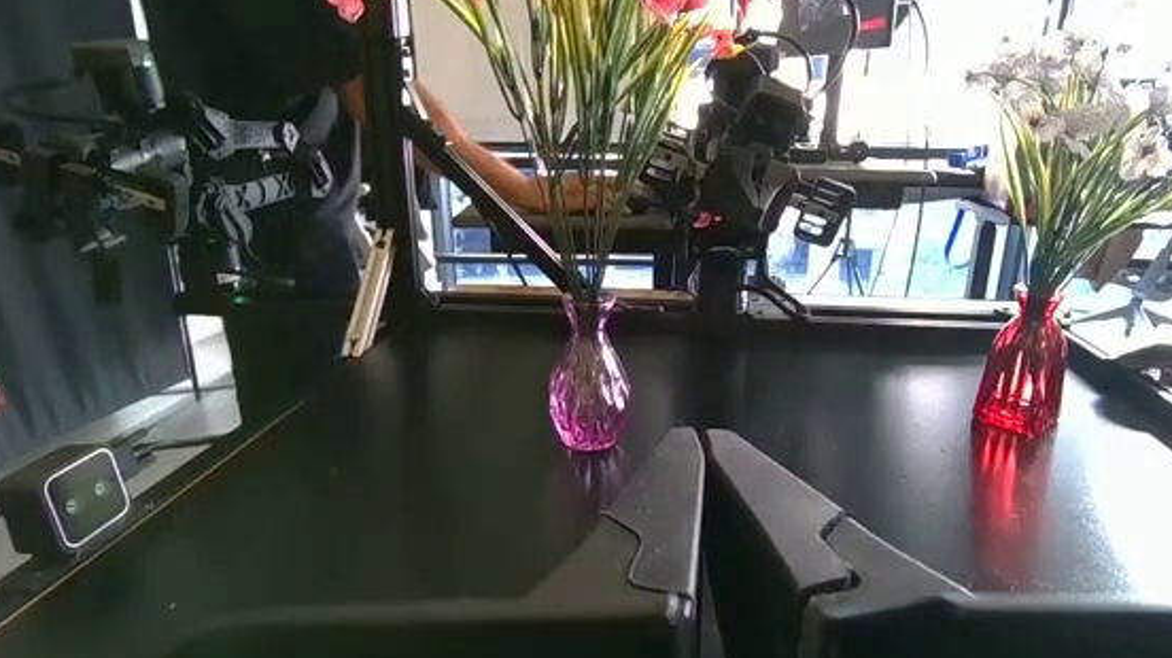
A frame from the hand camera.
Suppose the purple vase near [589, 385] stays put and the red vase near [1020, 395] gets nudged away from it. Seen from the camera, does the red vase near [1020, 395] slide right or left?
right
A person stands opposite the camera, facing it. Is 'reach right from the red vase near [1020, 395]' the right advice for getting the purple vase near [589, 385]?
yes
